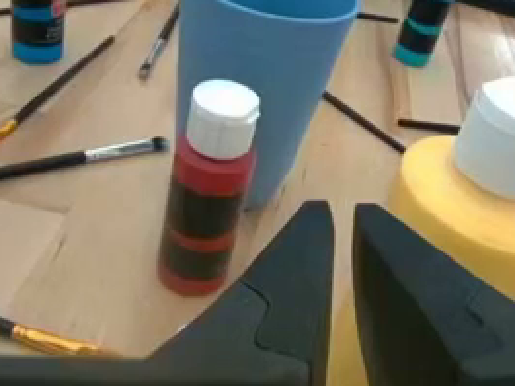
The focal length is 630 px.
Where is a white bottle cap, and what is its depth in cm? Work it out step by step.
Pixel: (223, 117)
Endpoints: (223, 80), (223, 158)
Apparent size = 158 - 80 = 78 px
Actual size ~ 3.1 cm
Depth = focal length * actual size / apparent size = 630 * 3.1 / 78 = 25.0 cm
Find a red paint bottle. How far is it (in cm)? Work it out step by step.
Pixel: (213, 156)
Endpoints: (172, 182), (245, 193)
Apparent size = sqrt((245 - 172)**2 + (193 - 182)**2) = 74 px
Actual size ~ 3.0 cm
Depth = focal length * actual size / apparent size = 630 * 3.0 / 74 = 25.5 cm
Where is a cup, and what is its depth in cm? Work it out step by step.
Pixel: (266, 51)
Endpoints: (181, 43), (319, 101)
Apparent size = sqrt((319 - 181)**2 + (101 - 43)**2) = 150 px
Actual size ~ 7.1 cm
Depth = focal length * actual size / apparent size = 630 * 7.1 / 150 = 29.8 cm
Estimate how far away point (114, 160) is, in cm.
35.5
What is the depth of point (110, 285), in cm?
28.2
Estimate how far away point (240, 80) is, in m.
0.28
